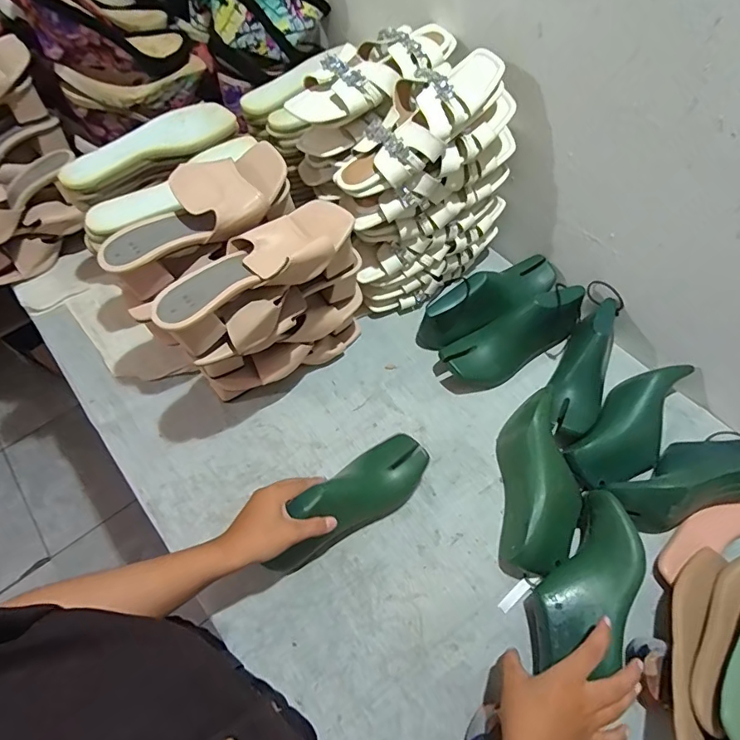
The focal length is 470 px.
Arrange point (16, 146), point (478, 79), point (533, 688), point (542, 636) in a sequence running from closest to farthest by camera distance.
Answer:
1. point (533, 688)
2. point (542, 636)
3. point (478, 79)
4. point (16, 146)

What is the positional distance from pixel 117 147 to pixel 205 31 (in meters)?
0.314

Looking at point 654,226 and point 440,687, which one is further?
point 654,226

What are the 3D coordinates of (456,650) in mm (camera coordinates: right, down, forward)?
(97, 315, 528)

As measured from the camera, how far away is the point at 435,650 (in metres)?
0.528

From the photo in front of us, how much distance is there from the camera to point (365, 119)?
0.613 m

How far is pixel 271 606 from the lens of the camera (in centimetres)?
54.7

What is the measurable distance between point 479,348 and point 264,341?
0.314m

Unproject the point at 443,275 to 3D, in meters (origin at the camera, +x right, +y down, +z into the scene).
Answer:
(0.116, -0.150, 0.743)

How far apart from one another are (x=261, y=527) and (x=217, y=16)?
75.8cm

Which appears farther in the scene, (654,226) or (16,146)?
(16,146)

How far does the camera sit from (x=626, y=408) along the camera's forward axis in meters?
0.616

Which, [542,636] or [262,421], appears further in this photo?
[262,421]

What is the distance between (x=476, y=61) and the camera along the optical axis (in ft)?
1.918

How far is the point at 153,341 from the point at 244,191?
0.312 meters

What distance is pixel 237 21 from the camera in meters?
0.733

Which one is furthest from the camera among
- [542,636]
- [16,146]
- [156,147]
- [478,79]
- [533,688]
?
[16,146]

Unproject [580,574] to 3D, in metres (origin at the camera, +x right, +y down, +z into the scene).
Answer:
(0.231, 0.224, 0.515)

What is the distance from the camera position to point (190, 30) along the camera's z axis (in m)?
0.773

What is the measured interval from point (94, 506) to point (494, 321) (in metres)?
1.219

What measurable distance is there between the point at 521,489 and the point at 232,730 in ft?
1.371

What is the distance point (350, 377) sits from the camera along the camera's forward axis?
70.7 centimetres

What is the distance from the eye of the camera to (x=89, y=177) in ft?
1.980
